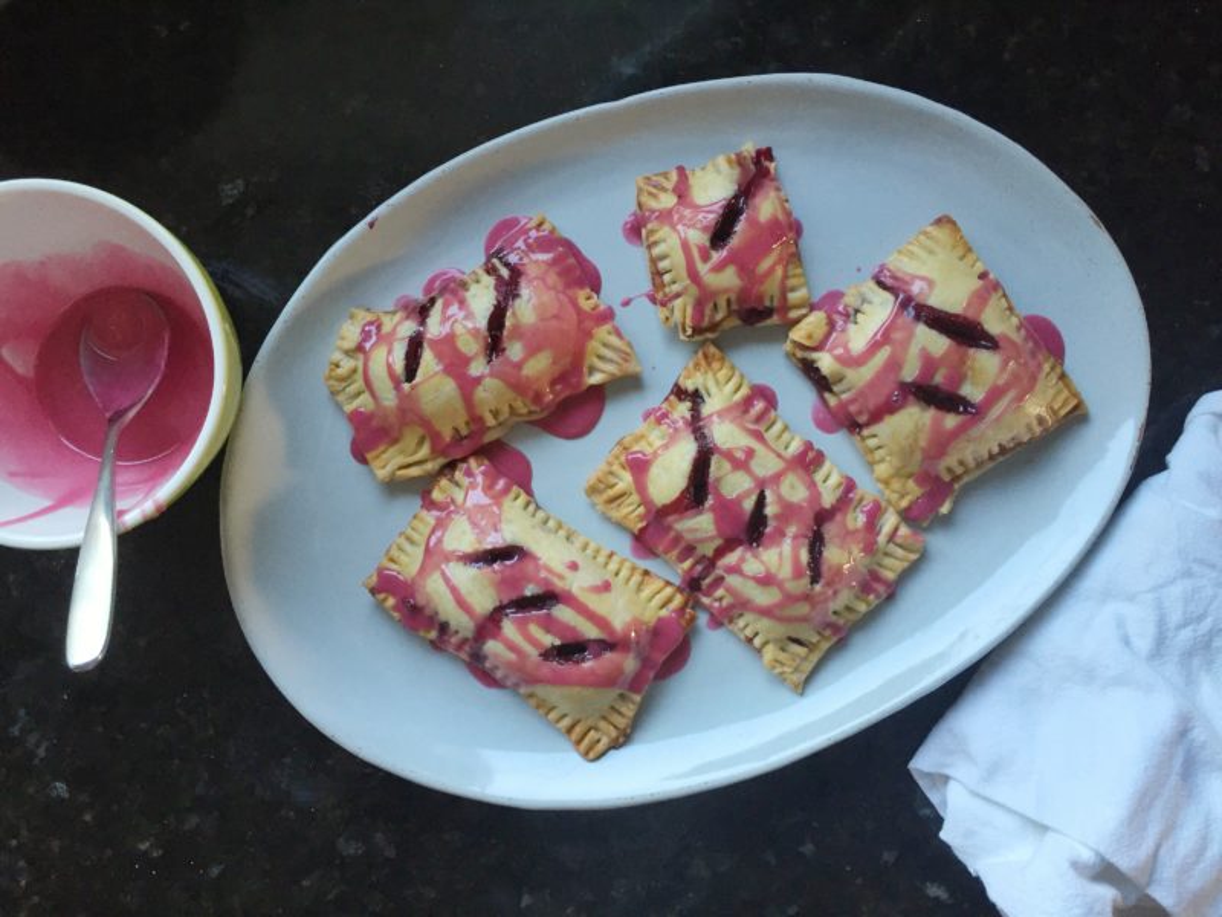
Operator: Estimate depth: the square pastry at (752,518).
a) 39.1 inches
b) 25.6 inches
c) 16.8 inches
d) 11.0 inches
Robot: b
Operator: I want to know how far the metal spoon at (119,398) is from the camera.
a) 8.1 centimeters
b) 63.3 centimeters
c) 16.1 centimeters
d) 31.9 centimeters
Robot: b
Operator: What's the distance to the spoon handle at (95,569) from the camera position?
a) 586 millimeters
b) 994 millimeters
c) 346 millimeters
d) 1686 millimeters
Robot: a
